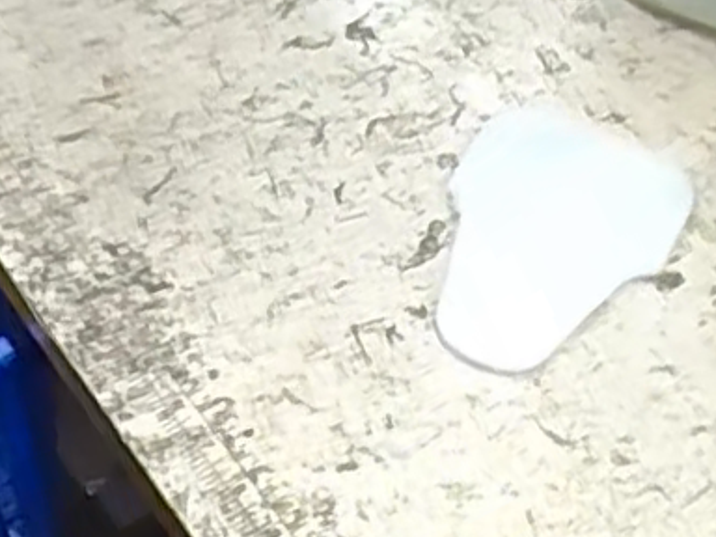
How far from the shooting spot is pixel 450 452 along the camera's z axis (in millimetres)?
496

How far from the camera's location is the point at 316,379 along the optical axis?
0.516 metres

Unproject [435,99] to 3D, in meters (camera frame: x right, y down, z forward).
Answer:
(0.044, -0.097, 0.640)

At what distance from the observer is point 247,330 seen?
530mm

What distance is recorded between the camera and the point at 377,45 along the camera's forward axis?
2.190 ft

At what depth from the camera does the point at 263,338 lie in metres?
0.529

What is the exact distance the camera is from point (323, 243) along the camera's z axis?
0.564m

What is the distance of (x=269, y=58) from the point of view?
654 mm

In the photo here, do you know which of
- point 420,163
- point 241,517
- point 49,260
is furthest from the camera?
point 420,163

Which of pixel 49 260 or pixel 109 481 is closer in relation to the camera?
pixel 49 260

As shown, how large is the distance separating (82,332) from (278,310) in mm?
94

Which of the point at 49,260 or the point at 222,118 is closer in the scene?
the point at 49,260

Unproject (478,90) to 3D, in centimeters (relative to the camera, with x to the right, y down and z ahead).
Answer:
(6.9, -10.2, 64.5)

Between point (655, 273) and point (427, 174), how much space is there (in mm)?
126

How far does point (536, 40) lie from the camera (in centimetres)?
67.9

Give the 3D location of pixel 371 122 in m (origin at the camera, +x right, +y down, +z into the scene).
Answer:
(0.008, -0.082, 0.625)

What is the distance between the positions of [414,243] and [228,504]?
172 millimetres

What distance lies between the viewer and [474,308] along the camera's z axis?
54.3cm

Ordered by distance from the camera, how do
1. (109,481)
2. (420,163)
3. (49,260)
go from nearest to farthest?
(49,260)
(420,163)
(109,481)

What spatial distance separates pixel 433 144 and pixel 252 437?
0.207m

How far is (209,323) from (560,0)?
12.88 inches

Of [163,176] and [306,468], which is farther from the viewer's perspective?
[163,176]

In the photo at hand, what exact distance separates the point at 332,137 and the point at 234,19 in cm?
11.9
